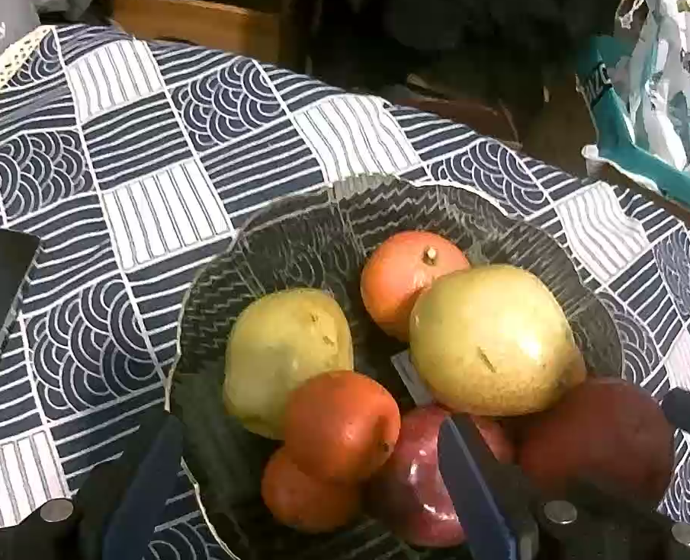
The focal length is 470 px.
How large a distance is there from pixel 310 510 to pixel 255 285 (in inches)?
5.45

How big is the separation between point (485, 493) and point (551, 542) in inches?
0.73

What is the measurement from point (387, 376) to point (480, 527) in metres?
0.18

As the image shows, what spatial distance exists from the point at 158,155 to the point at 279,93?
0.326 ft

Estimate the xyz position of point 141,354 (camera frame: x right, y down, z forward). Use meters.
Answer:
(-0.111, 0.041, 0.237)

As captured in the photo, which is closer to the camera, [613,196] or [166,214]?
[166,214]

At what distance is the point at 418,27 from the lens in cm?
48.5

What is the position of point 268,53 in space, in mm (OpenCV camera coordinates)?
(-120, -376, 703)

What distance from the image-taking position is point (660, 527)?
0.07m

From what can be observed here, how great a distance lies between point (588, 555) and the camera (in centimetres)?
6.0

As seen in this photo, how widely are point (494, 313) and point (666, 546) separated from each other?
0.12 meters

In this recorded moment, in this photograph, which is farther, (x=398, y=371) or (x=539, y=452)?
(x=398, y=371)

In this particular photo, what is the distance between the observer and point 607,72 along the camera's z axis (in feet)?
1.65

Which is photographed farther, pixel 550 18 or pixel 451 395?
pixel 550 18

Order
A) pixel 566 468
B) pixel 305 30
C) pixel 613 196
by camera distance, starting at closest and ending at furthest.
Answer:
pixel 566 468 → pixel 613 196 → pixel 305 30

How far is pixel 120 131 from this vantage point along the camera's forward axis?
1.001ft

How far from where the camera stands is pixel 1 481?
17.9 centimetres

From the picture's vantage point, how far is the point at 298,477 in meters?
0.18

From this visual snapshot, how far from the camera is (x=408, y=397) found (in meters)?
0.26

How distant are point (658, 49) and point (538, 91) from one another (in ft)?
0.81

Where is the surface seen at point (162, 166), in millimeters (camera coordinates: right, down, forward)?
(-124, -79, 299)

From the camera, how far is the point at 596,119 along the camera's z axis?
51.3 centimetres

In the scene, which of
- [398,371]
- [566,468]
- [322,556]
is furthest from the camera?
[398,371]
